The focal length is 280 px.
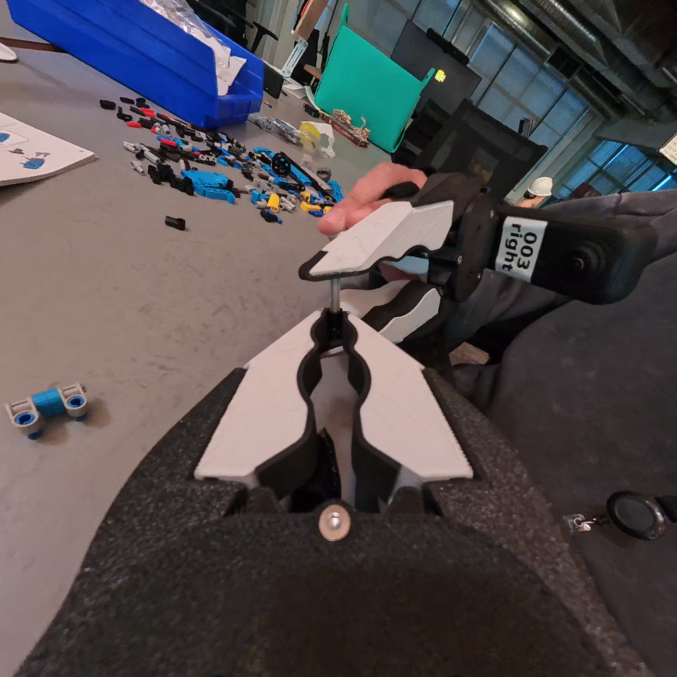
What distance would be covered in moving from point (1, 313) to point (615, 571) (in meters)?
0.396

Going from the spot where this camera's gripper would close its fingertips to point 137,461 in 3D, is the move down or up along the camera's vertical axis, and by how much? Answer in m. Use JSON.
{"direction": "down", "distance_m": 0.074}

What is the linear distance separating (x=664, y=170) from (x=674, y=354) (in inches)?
281.32

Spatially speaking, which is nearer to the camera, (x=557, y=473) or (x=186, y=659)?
(x=186, y=659)

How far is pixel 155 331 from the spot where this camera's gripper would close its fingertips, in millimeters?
127

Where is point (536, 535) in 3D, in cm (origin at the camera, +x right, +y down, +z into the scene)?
(3.7, 3.7, 5.4)

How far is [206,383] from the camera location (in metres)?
0.181

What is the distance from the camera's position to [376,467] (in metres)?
0.071

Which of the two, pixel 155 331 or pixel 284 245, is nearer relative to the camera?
pixel 155 331

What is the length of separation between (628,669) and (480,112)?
164.6cm

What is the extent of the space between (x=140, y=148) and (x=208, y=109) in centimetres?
16.5

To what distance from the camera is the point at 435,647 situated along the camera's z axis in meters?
0.039

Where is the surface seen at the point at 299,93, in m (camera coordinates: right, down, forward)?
(-0.160, -1.012, 1.174)

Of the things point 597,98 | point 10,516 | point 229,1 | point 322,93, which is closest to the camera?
point 10,516

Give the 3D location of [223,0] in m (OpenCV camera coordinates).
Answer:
(-0.900, -2.644, 2.219)

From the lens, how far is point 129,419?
0.489ft

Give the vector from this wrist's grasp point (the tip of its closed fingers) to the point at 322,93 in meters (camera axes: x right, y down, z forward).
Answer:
(-0.068, -1.001, 1.026)

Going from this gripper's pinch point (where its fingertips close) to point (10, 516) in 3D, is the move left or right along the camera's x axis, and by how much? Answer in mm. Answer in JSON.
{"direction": "left", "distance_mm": 127}

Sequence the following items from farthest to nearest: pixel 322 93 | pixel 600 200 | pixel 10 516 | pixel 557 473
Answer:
pixel 322 93 → pixel 600 200 → pixel 557 473 → pixel 10 516

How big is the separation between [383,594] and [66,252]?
0.266m

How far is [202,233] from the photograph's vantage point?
28.0 centimetres

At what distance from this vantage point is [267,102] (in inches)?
31.97

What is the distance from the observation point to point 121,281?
202mm

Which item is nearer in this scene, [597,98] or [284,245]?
[284,245]

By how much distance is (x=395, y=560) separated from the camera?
0.047 m

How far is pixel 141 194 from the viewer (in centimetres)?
27.6

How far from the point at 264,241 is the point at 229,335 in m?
0.153
